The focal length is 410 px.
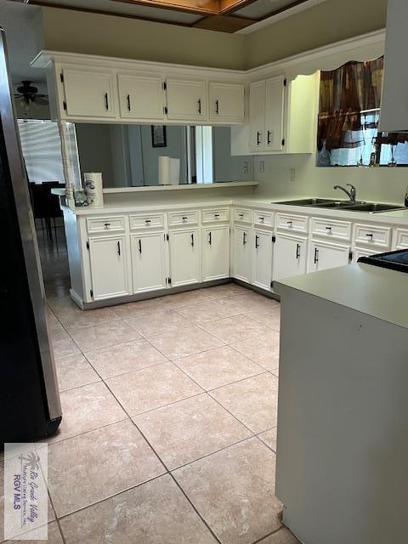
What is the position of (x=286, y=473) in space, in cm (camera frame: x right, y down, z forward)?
(29, 72, 147)

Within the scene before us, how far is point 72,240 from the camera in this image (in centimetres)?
374

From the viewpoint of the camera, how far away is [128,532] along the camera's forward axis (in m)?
1.49

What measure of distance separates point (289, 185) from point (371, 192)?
39.4 inches

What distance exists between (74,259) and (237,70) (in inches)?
102

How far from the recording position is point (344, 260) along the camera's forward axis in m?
3.05

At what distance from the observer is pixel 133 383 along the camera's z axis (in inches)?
98.1

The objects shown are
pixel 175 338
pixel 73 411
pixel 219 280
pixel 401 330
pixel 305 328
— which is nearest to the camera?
pixel 401 330

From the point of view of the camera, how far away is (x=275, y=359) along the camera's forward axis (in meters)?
2.77

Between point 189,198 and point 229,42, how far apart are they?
1668 millimetres

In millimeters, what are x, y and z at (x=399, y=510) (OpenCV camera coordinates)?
(514, 625, 1083)

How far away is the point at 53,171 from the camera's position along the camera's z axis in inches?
330

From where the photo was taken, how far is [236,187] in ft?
15.6

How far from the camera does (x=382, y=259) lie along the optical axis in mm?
1589

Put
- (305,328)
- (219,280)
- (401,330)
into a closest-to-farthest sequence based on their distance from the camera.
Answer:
(401,330) < (305,328) < (219,280)

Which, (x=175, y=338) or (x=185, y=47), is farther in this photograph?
(x=185, y=47)

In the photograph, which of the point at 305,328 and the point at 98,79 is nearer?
the point at 305,328

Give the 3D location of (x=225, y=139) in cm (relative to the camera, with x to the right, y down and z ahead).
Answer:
(24, -149, 465)

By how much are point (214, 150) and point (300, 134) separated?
111 cm

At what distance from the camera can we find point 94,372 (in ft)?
8.64

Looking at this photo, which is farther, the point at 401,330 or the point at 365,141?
the point at 365,141

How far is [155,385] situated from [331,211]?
180 centimetres

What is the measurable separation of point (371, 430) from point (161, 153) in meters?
3.76
